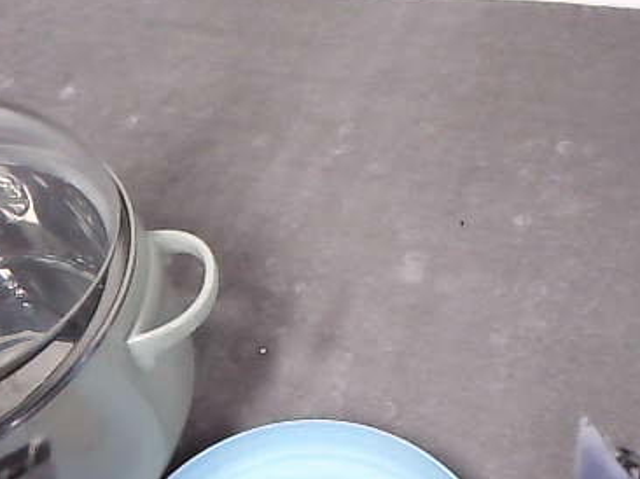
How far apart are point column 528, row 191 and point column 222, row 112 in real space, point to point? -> About 10.2 inches
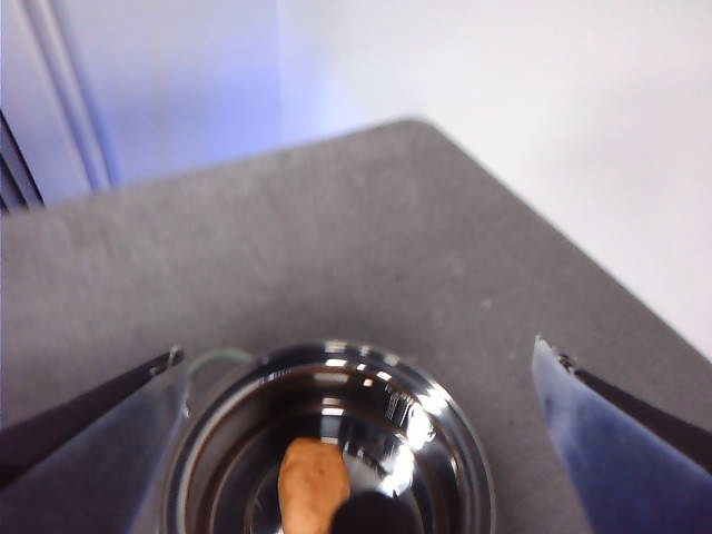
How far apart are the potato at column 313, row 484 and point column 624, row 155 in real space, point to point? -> About 21.8 inches
